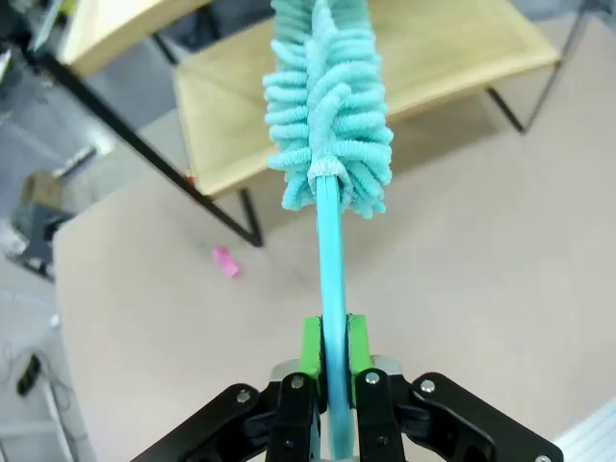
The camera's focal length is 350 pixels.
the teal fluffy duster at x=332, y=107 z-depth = 13.8 centimeters
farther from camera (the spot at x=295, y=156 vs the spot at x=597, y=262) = the spot at x=597, y=262
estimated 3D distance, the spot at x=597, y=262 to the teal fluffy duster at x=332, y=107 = 43.2 centimeters
